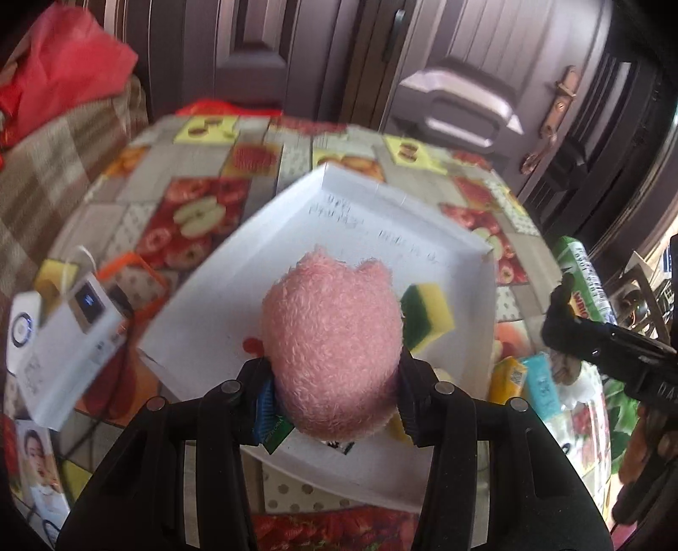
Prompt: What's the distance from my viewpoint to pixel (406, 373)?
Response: 86mm

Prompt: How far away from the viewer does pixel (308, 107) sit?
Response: 650mm

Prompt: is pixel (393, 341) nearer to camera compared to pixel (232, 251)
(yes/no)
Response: yes

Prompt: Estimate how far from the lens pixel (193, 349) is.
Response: 187mm

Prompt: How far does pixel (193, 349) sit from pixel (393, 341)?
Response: 174mm

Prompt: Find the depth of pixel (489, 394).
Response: 174mm

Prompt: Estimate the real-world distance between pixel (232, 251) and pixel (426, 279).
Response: 206mm

